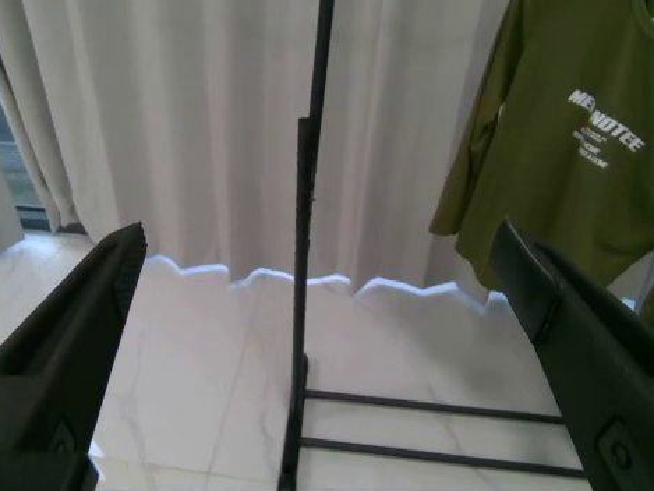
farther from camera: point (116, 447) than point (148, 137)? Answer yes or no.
no

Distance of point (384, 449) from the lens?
3.5 ft

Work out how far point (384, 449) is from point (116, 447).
2.1 ft

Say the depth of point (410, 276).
5.3 ft

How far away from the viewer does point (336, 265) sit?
5.3 ft

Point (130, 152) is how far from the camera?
4.6 ft

